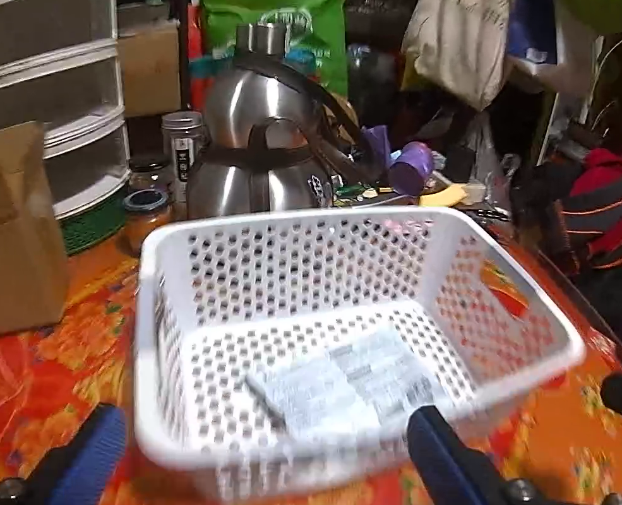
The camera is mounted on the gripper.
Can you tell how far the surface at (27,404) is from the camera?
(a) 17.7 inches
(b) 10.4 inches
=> (b) 10.4 inches
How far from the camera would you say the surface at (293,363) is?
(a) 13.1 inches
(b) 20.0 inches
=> (a) 13.1 inches
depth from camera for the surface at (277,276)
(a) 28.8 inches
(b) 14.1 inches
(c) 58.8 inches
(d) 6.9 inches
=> (b) 14.1 inches
